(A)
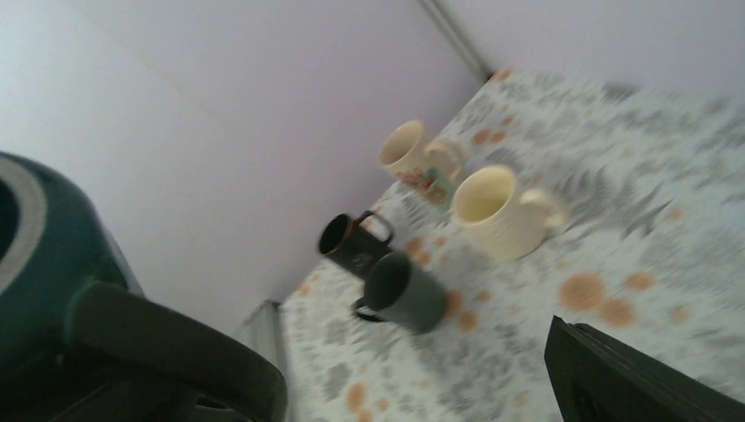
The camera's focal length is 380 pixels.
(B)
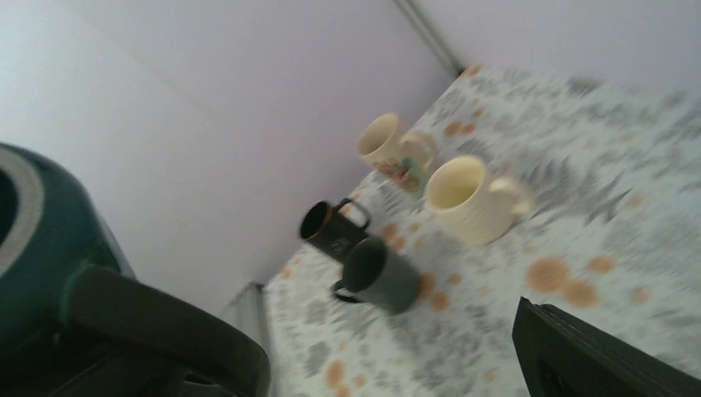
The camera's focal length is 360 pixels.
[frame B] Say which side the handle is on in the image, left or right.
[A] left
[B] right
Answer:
B
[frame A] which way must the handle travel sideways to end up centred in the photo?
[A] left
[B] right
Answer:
A
